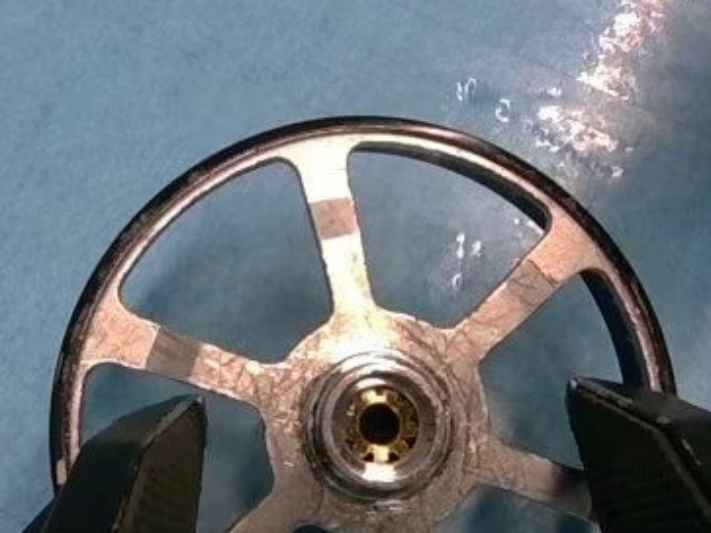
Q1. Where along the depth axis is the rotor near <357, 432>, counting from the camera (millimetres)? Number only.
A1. 98

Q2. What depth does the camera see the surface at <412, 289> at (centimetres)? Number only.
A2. 14.9

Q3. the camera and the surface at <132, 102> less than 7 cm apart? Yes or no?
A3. no

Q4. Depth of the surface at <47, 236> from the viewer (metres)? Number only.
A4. 0.146

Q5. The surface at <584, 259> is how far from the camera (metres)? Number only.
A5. 0.106

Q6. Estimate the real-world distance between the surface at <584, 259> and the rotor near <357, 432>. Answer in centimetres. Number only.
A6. 3.9

